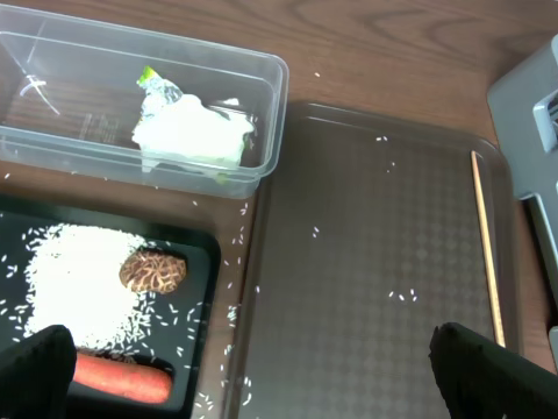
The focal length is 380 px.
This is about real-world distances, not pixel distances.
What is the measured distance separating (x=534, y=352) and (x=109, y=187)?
0.495m

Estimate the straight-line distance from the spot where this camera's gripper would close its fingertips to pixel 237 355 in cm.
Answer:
29.6

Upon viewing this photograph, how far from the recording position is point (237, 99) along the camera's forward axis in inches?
16.75

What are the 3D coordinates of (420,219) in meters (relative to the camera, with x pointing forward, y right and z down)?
(0.447, 0.162, 0.011)

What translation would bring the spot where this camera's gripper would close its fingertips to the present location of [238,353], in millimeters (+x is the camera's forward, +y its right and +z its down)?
(274, -33, 107)

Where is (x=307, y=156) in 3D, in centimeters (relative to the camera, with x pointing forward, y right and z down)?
(44.9, 3.3, -6.2)

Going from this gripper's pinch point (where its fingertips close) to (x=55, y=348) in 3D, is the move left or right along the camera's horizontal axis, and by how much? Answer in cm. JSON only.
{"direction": "left", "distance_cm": 4.5}

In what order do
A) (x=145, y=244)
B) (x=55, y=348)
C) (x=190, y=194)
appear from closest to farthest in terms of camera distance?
(x=55, y=348) < (x=145, y=244) < (x=190, y=194)

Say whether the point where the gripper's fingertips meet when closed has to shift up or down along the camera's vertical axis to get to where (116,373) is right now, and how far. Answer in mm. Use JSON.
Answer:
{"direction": "down", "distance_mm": 111}

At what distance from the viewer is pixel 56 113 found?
1.368ft

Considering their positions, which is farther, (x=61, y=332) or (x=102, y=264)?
(x=102, y=264)

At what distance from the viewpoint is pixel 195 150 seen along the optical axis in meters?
0.395

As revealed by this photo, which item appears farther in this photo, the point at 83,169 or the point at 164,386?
the point at 83,169

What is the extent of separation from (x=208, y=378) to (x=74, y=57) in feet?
1.195

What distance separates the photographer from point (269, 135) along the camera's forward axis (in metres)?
0.357

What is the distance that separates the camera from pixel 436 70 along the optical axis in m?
0.527

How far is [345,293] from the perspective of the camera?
0.405 metres

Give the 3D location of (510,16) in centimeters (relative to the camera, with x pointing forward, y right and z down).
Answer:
(58.0, 34.4, -28.7)

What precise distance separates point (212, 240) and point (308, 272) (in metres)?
0.108

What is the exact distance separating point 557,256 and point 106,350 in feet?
1.569

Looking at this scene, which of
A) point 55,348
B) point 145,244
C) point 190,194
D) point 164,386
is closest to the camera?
point 55,348

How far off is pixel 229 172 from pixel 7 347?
10.38 inches

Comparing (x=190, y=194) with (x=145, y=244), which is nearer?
(x=145, y=244)

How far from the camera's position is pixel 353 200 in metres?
0.441

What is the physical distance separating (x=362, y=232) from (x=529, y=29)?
0.428 m

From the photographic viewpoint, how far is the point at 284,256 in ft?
1.335

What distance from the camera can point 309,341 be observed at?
384 mm
